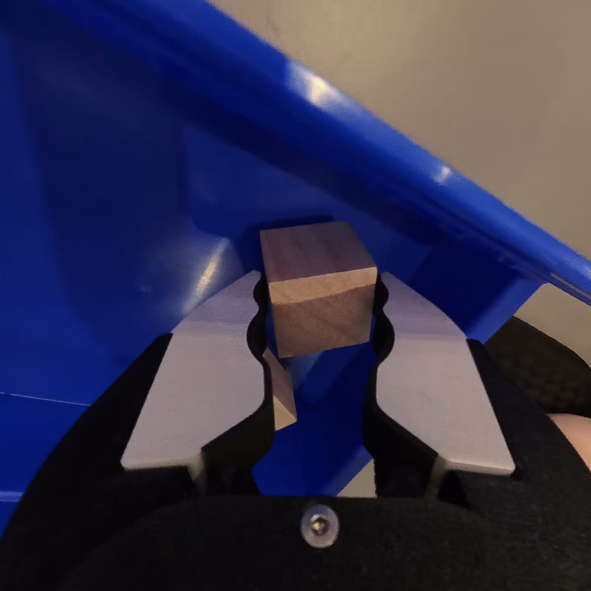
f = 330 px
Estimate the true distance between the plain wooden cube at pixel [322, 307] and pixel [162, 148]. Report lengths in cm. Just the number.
8.7

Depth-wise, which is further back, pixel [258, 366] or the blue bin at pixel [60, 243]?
blue bin at pixel [60, 243]

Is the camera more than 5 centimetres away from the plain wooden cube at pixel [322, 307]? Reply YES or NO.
YES

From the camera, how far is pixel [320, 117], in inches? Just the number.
1.7

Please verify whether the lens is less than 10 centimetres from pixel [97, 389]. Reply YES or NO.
NO

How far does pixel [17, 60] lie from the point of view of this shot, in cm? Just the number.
11.4

